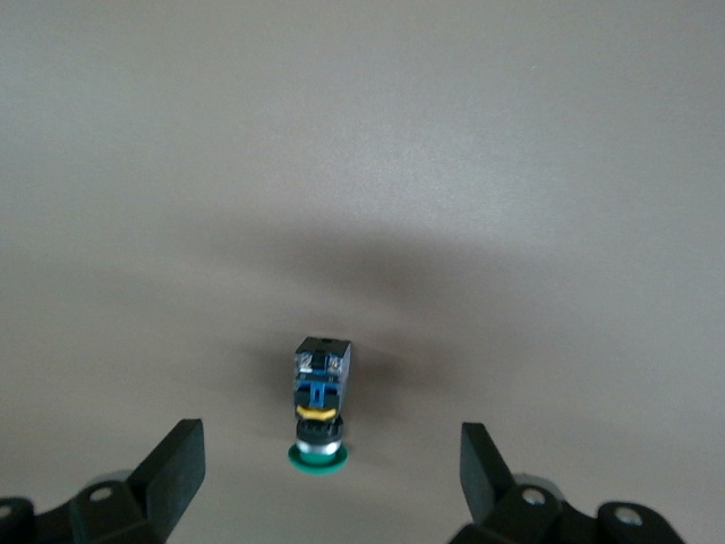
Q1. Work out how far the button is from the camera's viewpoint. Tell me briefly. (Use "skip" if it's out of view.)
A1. About 25 centimeters from the camera.

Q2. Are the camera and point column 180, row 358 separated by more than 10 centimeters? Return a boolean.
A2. true

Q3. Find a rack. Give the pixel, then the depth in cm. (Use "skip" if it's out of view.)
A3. skip

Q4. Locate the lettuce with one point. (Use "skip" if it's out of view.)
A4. skip

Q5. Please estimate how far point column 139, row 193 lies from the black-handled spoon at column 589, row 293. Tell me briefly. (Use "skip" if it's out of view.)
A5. skip

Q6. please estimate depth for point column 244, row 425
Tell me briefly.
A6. Maybe 30 centimeters.

